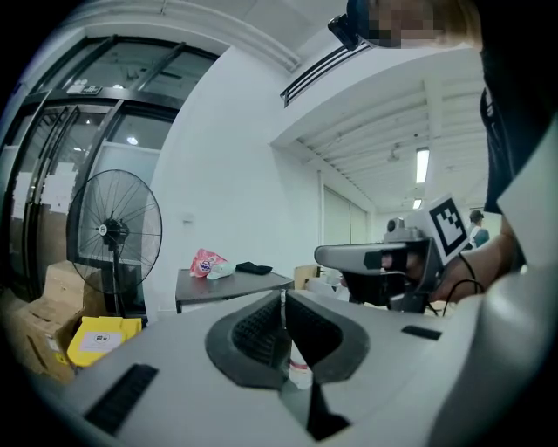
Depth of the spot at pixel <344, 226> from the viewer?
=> 11.0 feet
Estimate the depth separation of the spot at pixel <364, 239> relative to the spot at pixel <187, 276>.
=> 12.2 feet
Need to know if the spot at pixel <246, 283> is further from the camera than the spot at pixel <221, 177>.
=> No
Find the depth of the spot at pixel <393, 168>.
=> 7.2 feet
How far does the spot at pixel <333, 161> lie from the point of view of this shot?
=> 8.0 feet
